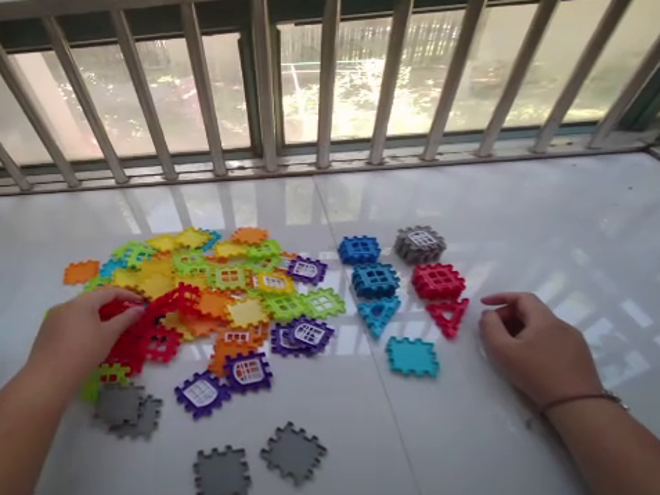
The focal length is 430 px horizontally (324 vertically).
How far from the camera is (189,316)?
1.822 ft

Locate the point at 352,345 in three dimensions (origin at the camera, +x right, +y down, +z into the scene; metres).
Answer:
(0.023, 0.176, 0.654)

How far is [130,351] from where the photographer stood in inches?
20.34

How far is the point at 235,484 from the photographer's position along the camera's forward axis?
44.1 cm

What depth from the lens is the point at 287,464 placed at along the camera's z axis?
1.506 feet

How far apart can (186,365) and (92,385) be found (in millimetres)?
111

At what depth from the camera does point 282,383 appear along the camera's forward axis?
51.7 cm

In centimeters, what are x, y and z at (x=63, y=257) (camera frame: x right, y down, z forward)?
(-55.8, 3.6, 81.8)

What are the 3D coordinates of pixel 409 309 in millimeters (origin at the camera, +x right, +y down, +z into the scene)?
(91, 99, 602)

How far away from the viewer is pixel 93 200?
795 millimetres

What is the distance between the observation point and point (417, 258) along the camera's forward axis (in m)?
0.659

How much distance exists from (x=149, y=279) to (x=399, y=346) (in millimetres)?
339

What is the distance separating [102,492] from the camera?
0.422m

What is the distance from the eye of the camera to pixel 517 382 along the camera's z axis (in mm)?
523
